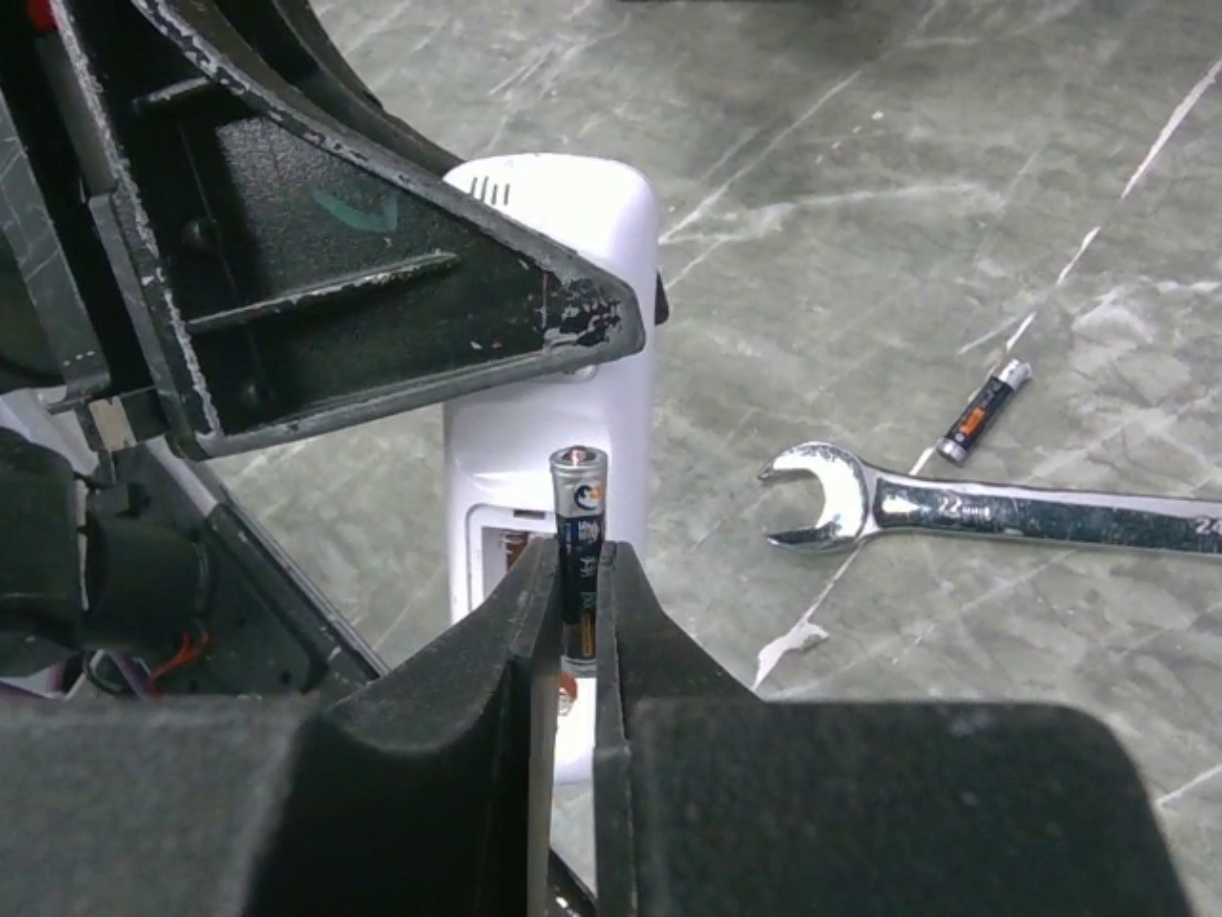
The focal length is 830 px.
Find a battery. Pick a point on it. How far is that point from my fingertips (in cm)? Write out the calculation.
Where the fingertips would meet: pixel (580, 559), depth ≈ 14.9 cm
Battery: pixel (1011, 377), depth ≈ 29.8 cm
Forward = object depth − fingertip depth = 29.8 − 14.9 = 14.9 cm
Right of the fingertips ≈ 15.0 cm
Down from the fingertips ≈ -4.7 cm
Total distance = √(forward² + right² + down²) = √(14.9² + 15.0² + (-4.7)²) = 21.7 cm
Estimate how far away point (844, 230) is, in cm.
34.3
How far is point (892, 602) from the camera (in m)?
0.30
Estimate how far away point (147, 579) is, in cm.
37.5
